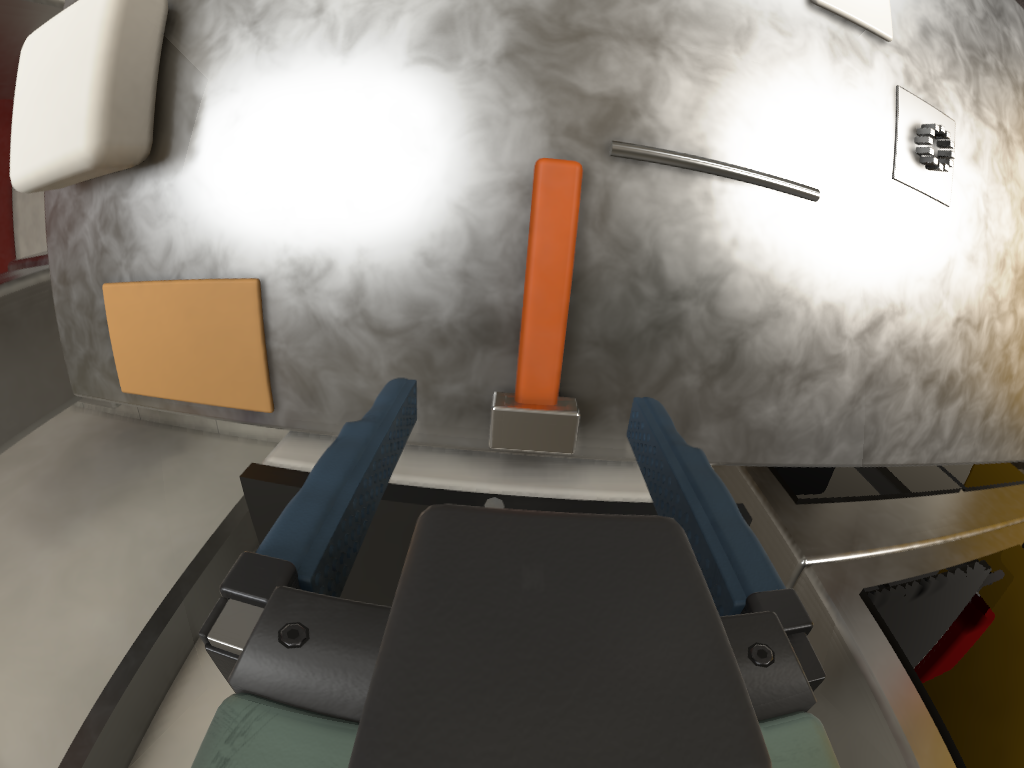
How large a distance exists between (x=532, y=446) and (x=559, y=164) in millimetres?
277

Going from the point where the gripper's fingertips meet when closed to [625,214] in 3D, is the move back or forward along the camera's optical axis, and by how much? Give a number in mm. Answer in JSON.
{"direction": "forward", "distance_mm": 248}

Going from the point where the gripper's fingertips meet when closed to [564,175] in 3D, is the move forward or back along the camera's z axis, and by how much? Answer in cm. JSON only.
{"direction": "forward", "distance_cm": 20.0}

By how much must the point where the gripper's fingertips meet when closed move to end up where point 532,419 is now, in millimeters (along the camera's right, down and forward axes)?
(16, 26, 279)

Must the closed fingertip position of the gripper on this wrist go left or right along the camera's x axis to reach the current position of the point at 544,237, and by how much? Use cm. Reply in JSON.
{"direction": "right", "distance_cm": 2.5}

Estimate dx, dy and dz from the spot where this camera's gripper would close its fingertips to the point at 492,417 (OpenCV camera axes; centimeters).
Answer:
(-2.4, 2.4, 28.0)

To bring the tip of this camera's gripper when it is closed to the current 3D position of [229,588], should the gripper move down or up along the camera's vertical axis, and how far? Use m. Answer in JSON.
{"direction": "down", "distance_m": 0.027}

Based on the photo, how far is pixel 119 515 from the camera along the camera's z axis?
1021 millimetres

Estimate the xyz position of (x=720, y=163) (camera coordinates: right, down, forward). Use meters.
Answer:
(0.207, -0.219, 0.377)

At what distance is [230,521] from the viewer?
97.7 centimetres

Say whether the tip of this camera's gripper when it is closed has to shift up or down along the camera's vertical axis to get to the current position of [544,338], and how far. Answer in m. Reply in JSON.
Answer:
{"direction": "up", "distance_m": 0.053}

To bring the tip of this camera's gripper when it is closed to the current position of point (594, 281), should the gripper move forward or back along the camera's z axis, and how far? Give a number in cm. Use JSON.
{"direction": "forward", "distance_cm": 27.6}

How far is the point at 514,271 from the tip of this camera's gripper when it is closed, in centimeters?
30.1

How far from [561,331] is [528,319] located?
0.111ft

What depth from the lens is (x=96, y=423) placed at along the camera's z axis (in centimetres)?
146.1

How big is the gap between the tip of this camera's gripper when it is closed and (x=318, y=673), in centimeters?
12.9

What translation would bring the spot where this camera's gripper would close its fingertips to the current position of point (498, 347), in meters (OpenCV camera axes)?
(-0.019, -0.048, 0.307)

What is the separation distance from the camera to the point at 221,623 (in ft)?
0.185

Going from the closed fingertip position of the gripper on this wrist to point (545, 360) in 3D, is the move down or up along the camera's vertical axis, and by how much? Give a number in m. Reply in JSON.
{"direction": "up", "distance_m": 0.032}

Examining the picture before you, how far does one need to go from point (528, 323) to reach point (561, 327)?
0.032 m
